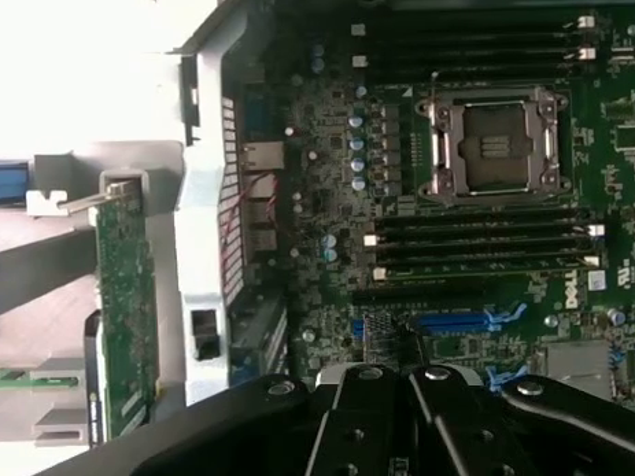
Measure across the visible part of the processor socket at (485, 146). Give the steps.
Actual size ≈ 8.3 cm
Endpoints: (432, 148), (557, 144)
Size in the image = √((557 − 432)² + (148 − 144)²) = 125 px
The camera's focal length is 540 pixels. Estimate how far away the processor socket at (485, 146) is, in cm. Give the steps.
Distance = focal length × actual size / size in the image = 540 × 8.3 / 125 = 35.9 cm
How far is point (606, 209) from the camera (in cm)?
36.6
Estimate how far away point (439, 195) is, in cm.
35.9
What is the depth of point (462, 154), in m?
0.36
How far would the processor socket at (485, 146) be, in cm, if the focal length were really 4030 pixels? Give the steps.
Distance = focal length × actual size / size in the image = 4030 × 8.3 / 125 = 267.6 cm
